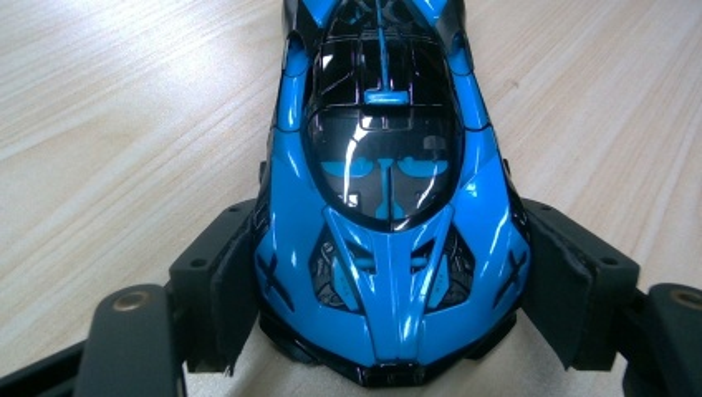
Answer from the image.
Pixel (510, 242) is how far from the camera, in inches? Answer: 3.0
Now determine: pixel (659, 73) or pixel (393, 30), which is farther from the camera? Answer: pixel (659, 73)
Estimate depth: pixel (406, 73). Answer in inches. Answer: 3.6
Roughly how much farther back than pixel (489, 192) is pixel (591, 166), in inches? Answer: 1.8
